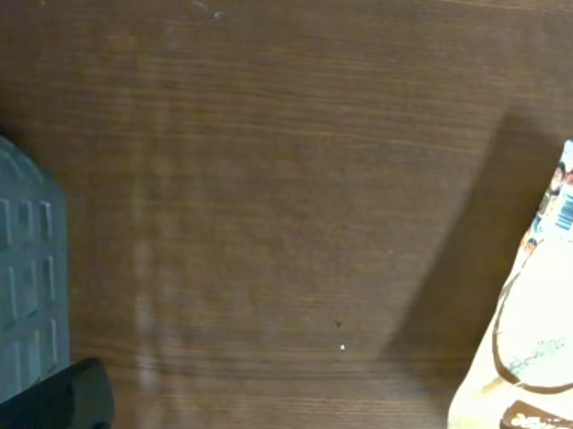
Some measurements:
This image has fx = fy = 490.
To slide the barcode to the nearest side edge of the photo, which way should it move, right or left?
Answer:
right
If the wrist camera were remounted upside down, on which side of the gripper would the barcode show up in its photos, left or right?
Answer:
left
